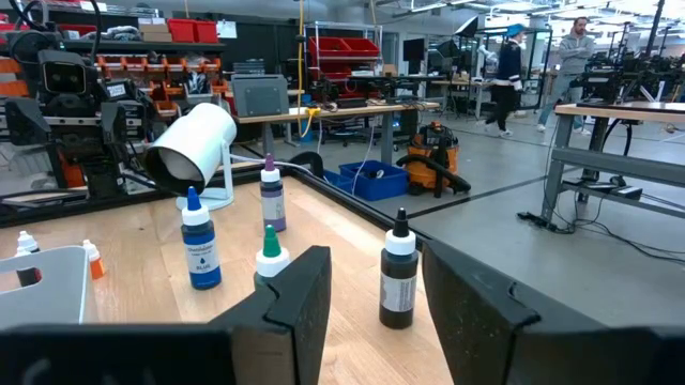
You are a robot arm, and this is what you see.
<question>What is the current distance between the fingertips and the grey bin seen at (x=56, y=301)?
1: 368 mm
2: 620 mm</question>
<answer>1</answer>
<question>How far is it, along the gripper's heading, from the fingertips to the small bottle seen at (x=272, y=185)?
1: 380 mm
2: 244 mm</question>
<answer>1</answer>
<question>Tell me whether the small bottle seen at (x=272, y=185) sits left of the fingers.
1: No
2: Yes</question>
<answer>2</answer>
